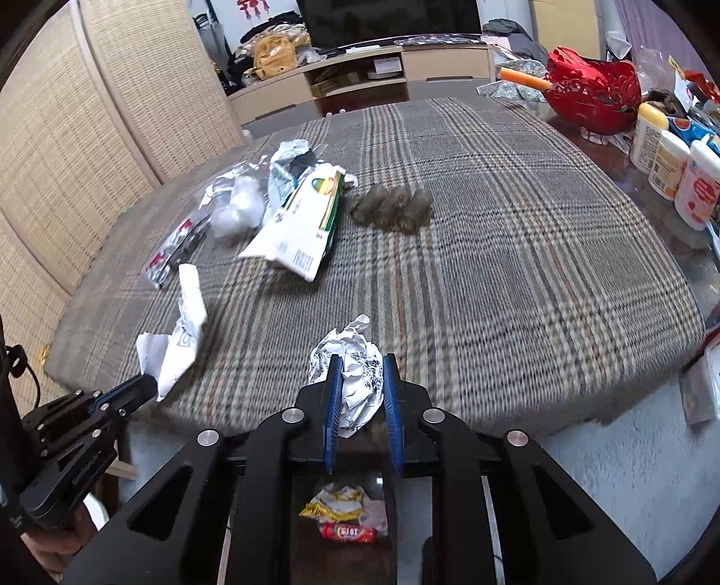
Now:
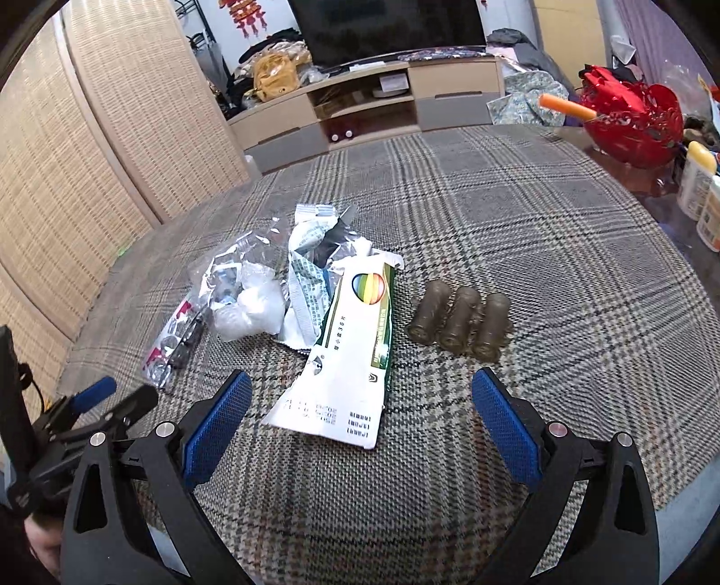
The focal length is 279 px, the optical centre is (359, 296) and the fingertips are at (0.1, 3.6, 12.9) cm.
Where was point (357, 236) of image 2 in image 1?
[323, 163]
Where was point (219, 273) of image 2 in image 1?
[217, 194]
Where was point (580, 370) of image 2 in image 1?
[492, 243]
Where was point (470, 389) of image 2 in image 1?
[394, 251]
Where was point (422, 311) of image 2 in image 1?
[362, 202]
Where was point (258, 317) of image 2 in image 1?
[244, 212]
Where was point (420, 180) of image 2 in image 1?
[385, 134]
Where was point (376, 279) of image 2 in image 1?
[330, 181]
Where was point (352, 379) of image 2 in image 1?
[303, 232]
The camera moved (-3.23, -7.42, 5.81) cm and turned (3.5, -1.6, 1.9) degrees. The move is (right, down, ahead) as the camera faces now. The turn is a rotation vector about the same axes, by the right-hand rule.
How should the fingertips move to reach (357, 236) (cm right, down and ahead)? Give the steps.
Match in image 1: (323, 163)
Lens distortion: too large to triangulate
Depth by eye ≈ 21.1 cm
Right of the camera = (x − centre x) × depth ÷ focal length = (357 − 359) × 21.1 ÷ 279 = -0.2 cm
Down from the camera = (y − centre y) × depth ÷ focal length = (236 − 296) × 21.1 ÷ 279 = -4.5 cm
From the fingertips = (right, down, depth) − fingertips = (-0.2, -4.5, 21.1) − (0.1, 3.6, 12.9) = (-0.3, -8.1, 8.2) cm
Between the fingers? no
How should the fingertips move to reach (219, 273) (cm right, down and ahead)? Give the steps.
Match in image 1: (217, 194)
Lens distortion: too large to triangulate
Depth by eye ≈ 21.7 cm
Right of the camera ≈ -12.0 cm
Down from the camera ≈ -2.0 cm
From the fingertips = (right, down, depth) − fingertips = (-12.0, -2.0, 21.7) − (0.1, 3.6, 12.9) = (-12.1, -5.6, 8.8) cm
Between the fingers? no
